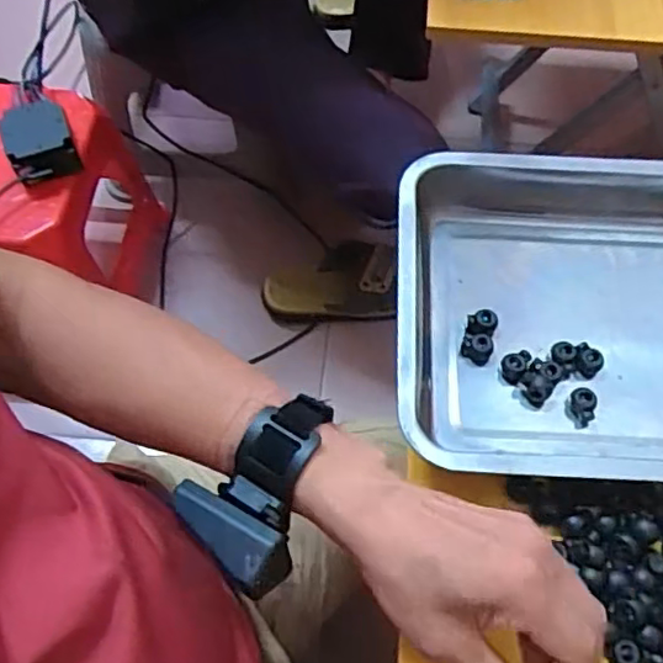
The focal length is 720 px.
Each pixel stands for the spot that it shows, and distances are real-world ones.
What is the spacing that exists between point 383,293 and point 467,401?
550mm

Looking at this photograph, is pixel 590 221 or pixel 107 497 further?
pixel 590 221

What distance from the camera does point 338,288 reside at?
42.21 inches

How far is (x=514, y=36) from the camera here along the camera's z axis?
0.665m

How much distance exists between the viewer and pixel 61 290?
0.394 m

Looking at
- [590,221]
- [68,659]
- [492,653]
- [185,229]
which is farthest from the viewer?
[185,229]

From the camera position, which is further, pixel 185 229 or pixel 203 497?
pixel 185 229

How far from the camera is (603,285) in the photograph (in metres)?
0.537

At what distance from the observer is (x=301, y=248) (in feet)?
3.778

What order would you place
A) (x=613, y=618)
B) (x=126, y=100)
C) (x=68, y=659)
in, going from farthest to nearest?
1. (x=126, y=100)
2. (x=613, y=618)
3. (x=68, y=659)

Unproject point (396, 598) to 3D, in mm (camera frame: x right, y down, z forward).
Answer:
(31, 129, 342)

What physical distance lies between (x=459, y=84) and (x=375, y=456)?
3.428 feet

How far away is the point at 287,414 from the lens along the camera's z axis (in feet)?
1.233

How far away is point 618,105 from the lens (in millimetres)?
942

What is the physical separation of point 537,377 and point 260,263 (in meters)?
0.746

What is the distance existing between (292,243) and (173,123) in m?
0.346

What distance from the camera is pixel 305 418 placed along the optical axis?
37.7 centimetres

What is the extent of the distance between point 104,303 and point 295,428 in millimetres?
126

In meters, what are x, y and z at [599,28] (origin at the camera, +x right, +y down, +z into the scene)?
(0.243, -0.274, 0.658)

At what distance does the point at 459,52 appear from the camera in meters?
1.234

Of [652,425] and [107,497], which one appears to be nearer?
[107,497]

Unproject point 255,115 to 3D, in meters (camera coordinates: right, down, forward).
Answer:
(-0.088, -0.252, 0.850)

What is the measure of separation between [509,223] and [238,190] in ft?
2.161
